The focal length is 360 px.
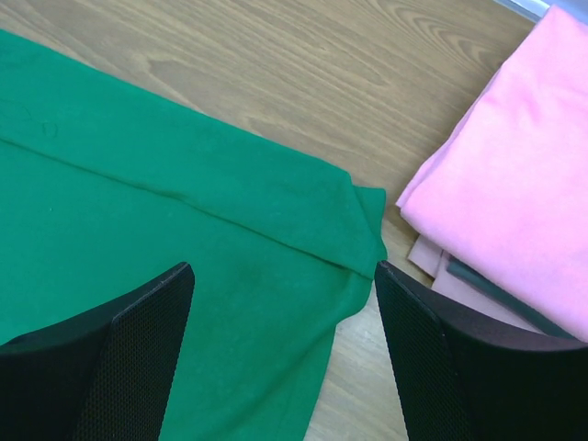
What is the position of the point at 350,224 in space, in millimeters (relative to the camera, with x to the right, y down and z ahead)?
(41, 2, 277)

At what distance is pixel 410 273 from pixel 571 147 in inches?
5.48

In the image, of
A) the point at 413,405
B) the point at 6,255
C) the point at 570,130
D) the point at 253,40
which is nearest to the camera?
the point at 413,405

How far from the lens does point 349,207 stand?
0.279 metres

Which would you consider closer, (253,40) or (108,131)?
(108,131)

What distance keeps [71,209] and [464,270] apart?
1.013ft

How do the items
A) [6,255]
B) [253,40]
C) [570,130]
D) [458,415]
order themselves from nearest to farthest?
[458,415] < [570,130] < [6,255] < [253,40]

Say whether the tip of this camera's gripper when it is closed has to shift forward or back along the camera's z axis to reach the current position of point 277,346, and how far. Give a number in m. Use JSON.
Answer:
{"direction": "forward", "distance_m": 0.124}

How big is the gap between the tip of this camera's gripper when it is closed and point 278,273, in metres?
0.137

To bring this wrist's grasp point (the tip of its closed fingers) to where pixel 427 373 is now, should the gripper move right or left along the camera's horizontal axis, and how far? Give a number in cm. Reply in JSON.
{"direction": "right", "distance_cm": 3.9}

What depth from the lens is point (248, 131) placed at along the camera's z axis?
31.0 centimetres

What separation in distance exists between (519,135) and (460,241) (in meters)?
0.085

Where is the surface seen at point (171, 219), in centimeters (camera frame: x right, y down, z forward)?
(-10.1, -0.3, 29.1)

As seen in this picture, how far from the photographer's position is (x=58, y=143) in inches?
11.84

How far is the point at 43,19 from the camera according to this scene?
32.9cm

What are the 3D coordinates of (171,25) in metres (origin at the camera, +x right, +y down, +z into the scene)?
(-0.116, -0.183, 0.331)

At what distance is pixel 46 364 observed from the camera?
0.207ft

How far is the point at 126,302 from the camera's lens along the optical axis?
0.333 feet

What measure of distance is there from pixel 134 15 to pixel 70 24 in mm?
59

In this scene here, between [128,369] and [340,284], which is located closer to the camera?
[128,369]

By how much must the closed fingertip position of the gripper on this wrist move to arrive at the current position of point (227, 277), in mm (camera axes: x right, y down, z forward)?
(-48, 23, 134)

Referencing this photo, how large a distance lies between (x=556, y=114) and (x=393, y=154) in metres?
0.116

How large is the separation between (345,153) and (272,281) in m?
0.124

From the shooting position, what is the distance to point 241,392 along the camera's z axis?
10.47 inches

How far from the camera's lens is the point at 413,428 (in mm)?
103

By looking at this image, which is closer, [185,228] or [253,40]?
[185,228]

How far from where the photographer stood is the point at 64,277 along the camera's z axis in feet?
0.921
